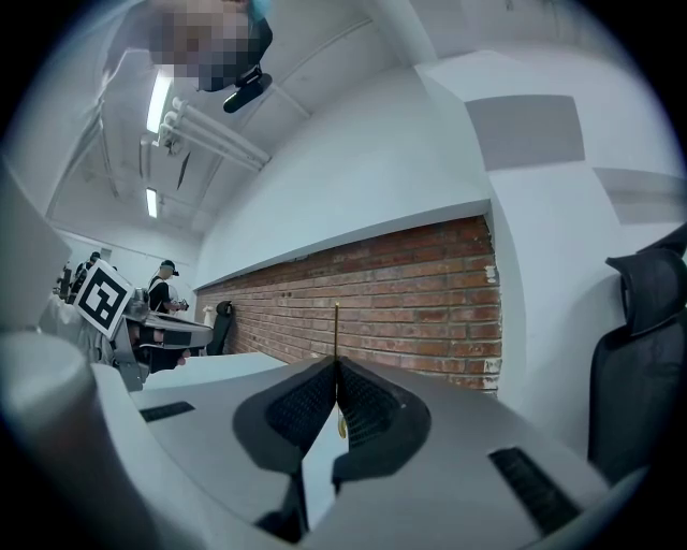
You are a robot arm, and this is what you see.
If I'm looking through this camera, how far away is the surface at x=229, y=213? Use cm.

214.7cm

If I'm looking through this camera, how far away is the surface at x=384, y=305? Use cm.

64.6cm

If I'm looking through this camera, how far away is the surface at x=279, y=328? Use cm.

101.9cm

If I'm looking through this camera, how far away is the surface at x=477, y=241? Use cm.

48.1cm

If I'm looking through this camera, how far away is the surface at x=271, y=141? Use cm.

166.1cm

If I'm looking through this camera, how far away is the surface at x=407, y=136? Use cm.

57.6cm

